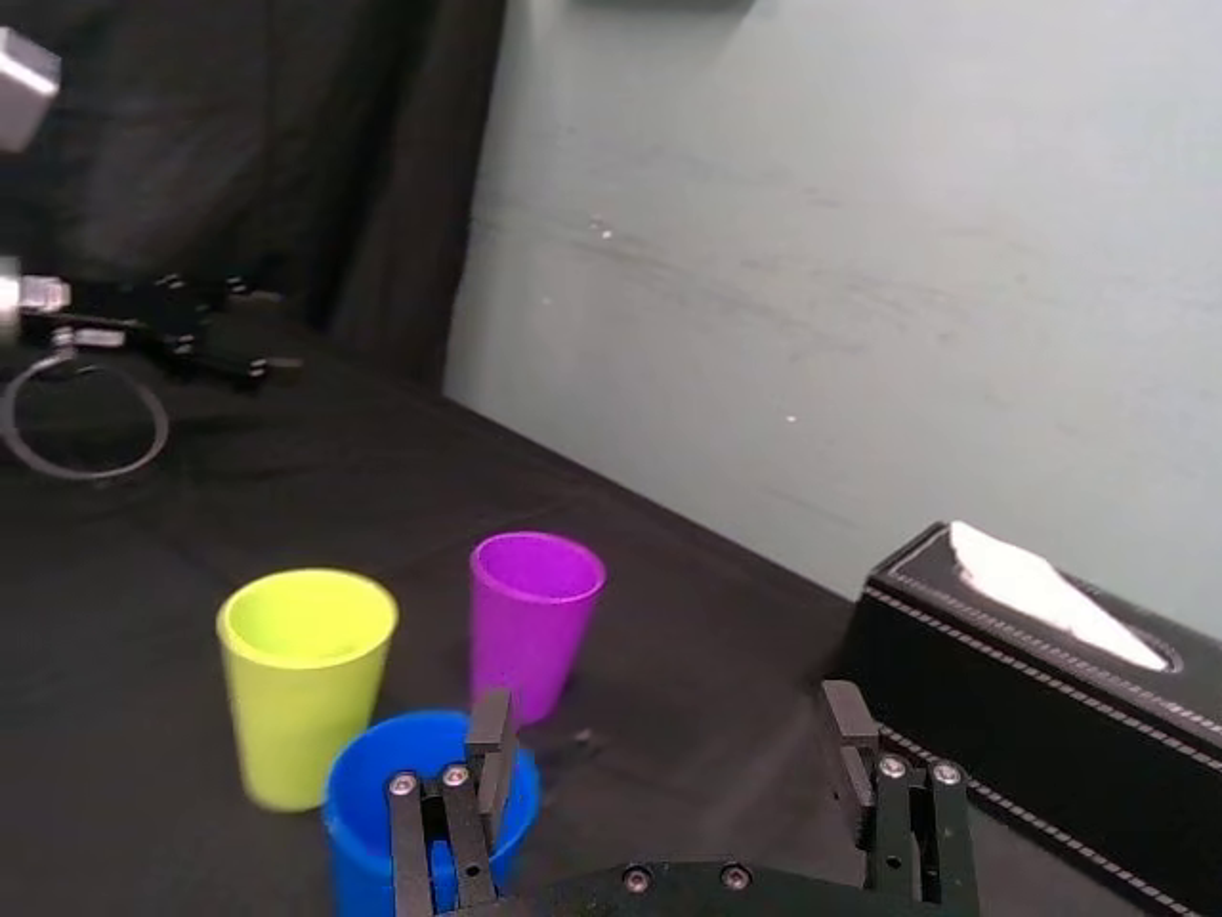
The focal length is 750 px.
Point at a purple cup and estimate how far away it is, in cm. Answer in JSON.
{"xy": [531, 614], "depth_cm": 34.0}
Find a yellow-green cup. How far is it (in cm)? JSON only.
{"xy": [308, 671], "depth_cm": 26.5}
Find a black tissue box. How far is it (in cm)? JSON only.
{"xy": [1030, 686], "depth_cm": 36.2}
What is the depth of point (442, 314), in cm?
100.3
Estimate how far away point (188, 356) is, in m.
0.46
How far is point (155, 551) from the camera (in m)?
0.45
